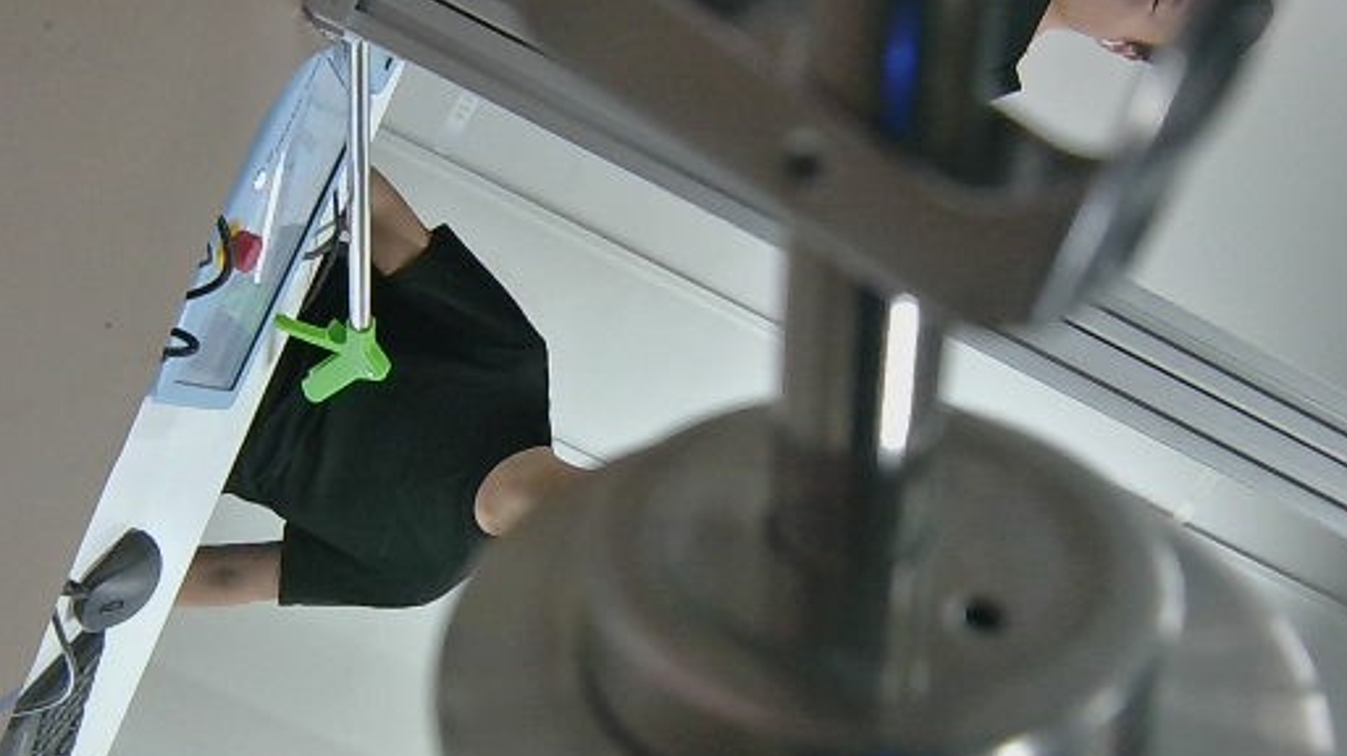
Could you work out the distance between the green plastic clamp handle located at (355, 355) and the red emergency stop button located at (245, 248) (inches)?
13.5
